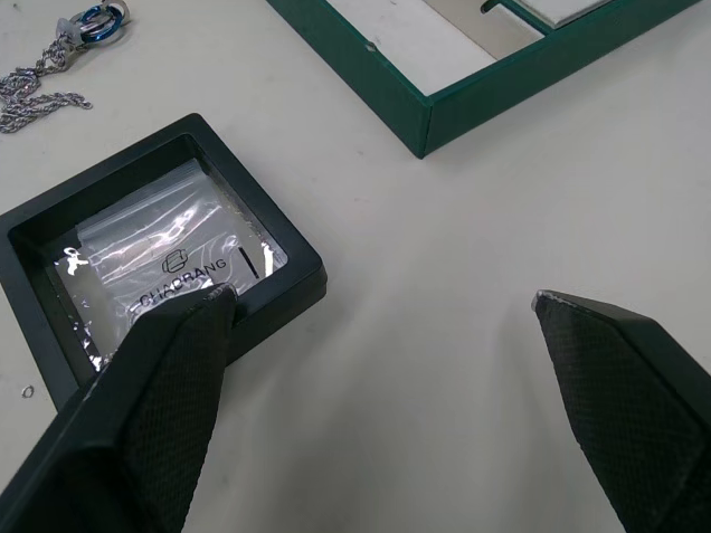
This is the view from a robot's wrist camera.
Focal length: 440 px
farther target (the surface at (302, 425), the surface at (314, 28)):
surface at (314, 28)
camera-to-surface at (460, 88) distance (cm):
12.9
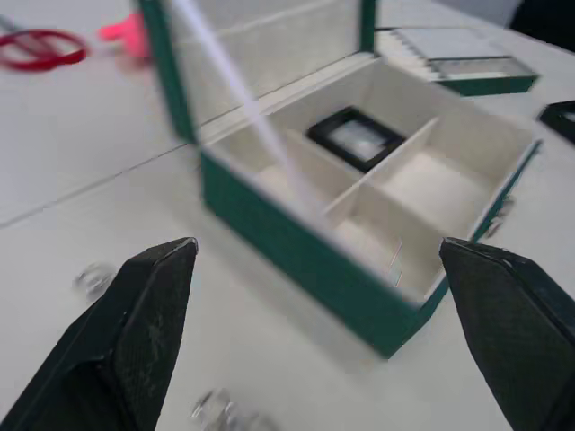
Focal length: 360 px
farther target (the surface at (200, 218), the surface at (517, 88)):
surface at (517, 88)
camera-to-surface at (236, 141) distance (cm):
25.8
